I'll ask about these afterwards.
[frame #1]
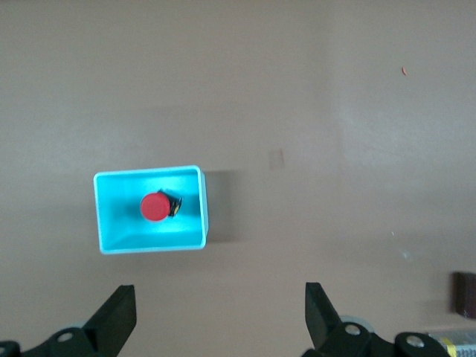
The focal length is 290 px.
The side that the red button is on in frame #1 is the left.
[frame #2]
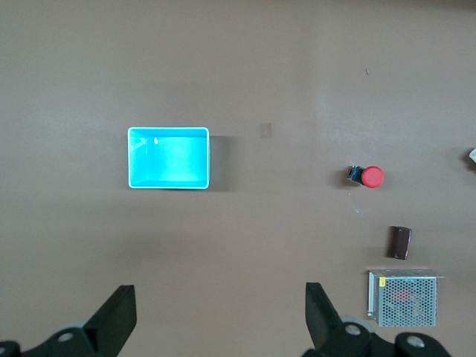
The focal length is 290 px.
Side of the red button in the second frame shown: right.
